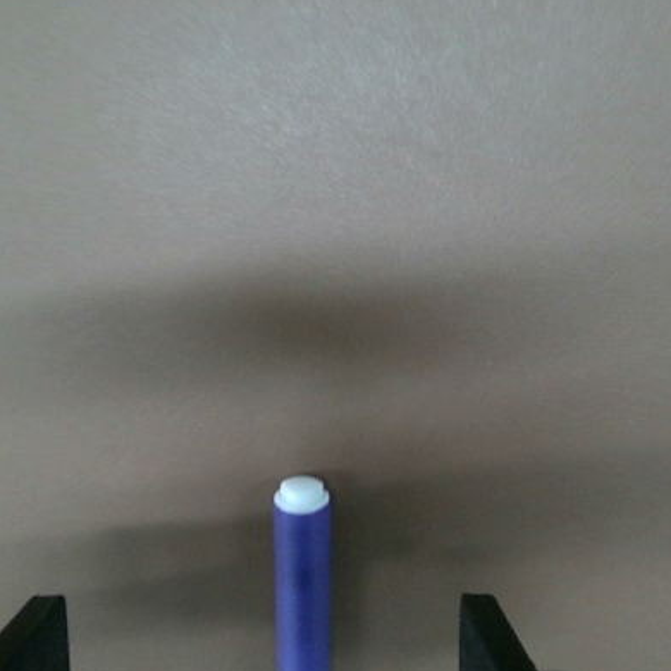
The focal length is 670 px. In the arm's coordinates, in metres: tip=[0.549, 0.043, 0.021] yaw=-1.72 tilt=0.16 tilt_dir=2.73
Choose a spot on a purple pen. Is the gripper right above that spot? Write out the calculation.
Purple pen: at (303, 504)
Where the gripper would land: (273, 558)
Offset right in the picture ≈ 0.009 m
Offset up in the picture ≈ 0.018 m
Picture right, in the arm's axes = (cos(yaw), sin(yaw)) = (cos(-1.72), sin(-1.72)) = (-0.149, -0.989)
Picture up, in the arm's axes = (-sin(yaw), cos(yaw)) = (0.989, -0.149)
Move = offset right × picture right + offset up × picture up = 0.009 × (-0.149, -0.989) + 0.018 × (0.989, -0.149) = (0.016, -0.012) m
Goal = tip + move = (0.549, 0.043) + (0.016, -0.012) = (0.565, 0.031) m
Length of the move = √(0.016² + (-0.012)²) = 0.02000 m
Lined up (within 0.02 m)? 0.02000 ≥ 0.02, so no
